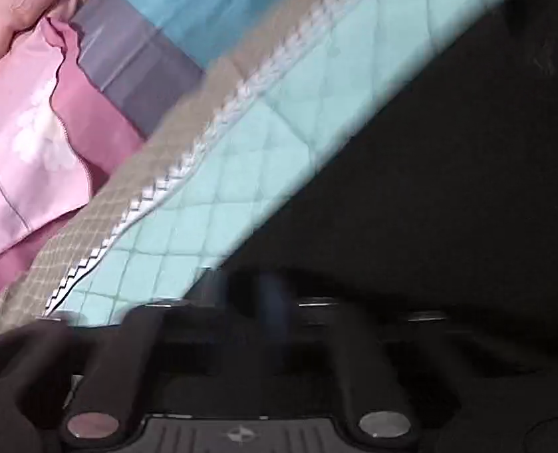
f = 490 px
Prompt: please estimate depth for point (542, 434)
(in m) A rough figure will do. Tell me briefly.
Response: Seen from the camera, point (542, 434) lies at a depth of 0.06 m.

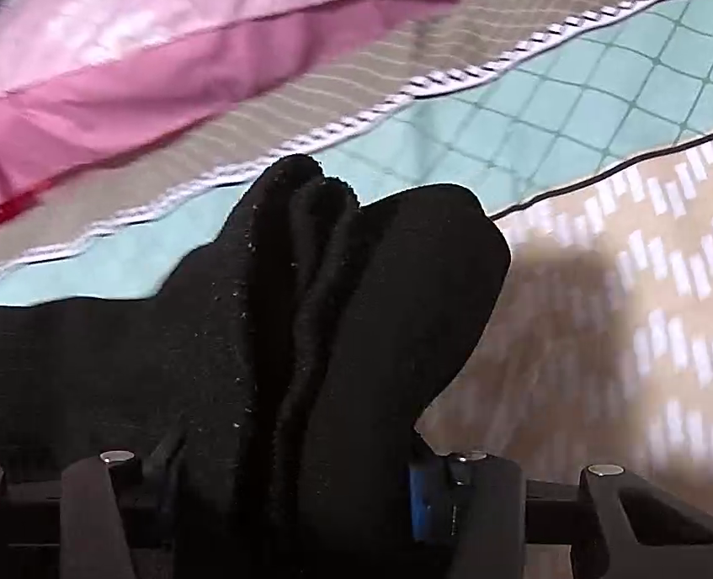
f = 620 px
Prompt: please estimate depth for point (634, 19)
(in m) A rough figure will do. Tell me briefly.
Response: Seen from the camera, point (634, 19) lies at a depth of 0.26 m.

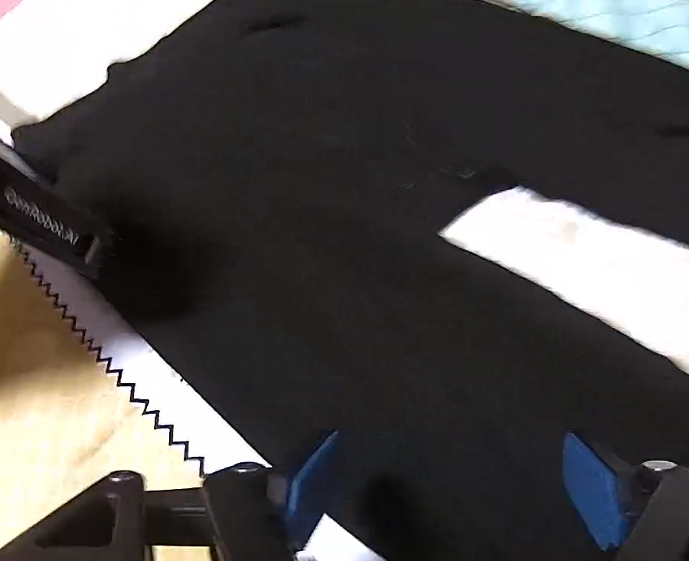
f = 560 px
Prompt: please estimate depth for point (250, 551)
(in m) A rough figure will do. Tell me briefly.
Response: Seen from the camera, point (250, 551) lies at a depth of 0.07 m.

